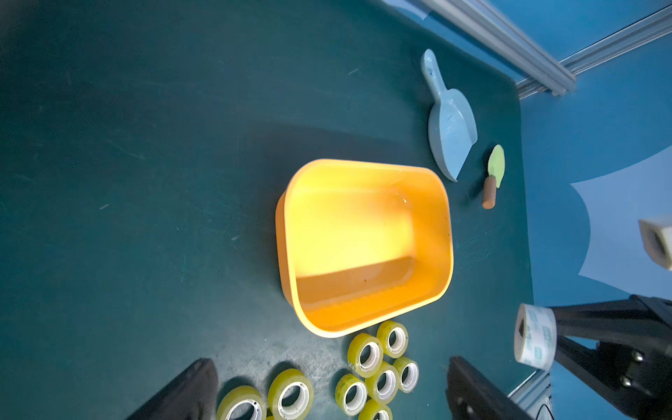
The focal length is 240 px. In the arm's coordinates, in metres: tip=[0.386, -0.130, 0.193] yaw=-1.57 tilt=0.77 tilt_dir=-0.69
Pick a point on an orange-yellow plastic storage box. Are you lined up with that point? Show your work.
Orange-yellow plastic storage box: at (362, 217)
Going straight down, the gripper lands at: (243, 288)
Offset right in the image ≈ 0.155 m
Offset up in the image ≈ 0.077 m
Image right, in the arm's axes = (cos(yaw), sin(yaw)) = (cos(-1.57), sin(-1.57)) = (0.001, -1.000)
Image up, in the arm's axes = (-sin(yaw), cos(yaw)) = (1.000, 0.001)
Move = offset right × image right + offset up × image up = 0.155 × (0.001, -1.000) + 0.077 × (1.000, 0.001) = (0.077, -0.155) m
New position = tip + move = (0.386, -0.130) + (0.077, -0.155) = (0.463, -0.285) m
Length of the move = √(0.077² + (-0.155)²) = 0.173 m
Lined up (within 0.02 m)? 0.173 ≥ 0.02, so no
